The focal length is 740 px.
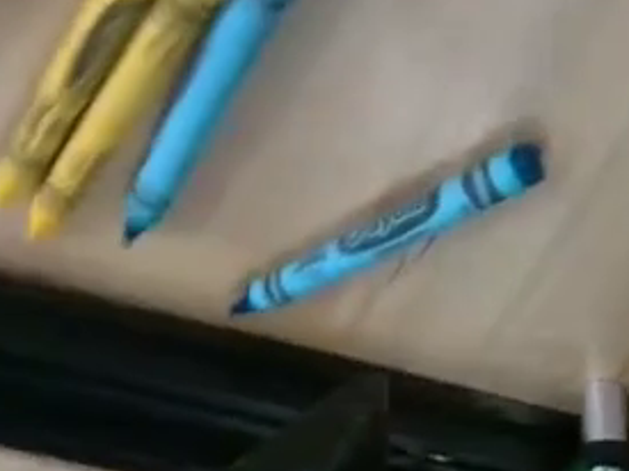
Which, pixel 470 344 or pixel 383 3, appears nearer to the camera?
pixel 383 3

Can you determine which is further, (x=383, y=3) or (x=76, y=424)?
(x=76, y=424)

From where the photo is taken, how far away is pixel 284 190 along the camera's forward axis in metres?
0.161

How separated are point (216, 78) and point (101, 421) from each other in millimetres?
137

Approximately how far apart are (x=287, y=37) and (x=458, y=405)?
11.7 centimetres

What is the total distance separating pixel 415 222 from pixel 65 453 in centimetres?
15.4

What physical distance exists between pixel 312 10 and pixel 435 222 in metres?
0.048

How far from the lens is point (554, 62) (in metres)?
0.123

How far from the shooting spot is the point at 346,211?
0.531ft

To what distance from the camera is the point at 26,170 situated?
166 mm

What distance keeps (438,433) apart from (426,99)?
0.350ft

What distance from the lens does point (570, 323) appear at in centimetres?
17.6

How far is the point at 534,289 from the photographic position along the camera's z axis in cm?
16.9

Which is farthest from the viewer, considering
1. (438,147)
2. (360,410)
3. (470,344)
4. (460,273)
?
(470,344)

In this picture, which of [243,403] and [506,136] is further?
[243,403]

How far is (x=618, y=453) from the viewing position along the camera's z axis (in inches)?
7.14

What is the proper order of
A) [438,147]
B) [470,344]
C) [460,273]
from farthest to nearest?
[470,344], [460,273], [438,147]

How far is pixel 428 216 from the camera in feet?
0.492

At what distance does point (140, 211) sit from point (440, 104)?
0.068m

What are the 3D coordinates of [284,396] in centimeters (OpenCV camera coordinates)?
(-0.7, 4.3, 20.1)

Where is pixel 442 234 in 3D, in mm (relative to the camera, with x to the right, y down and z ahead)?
(28, 0, 161)

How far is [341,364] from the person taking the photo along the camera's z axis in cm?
20.5

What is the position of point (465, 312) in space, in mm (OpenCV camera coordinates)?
(37, 19, 180)
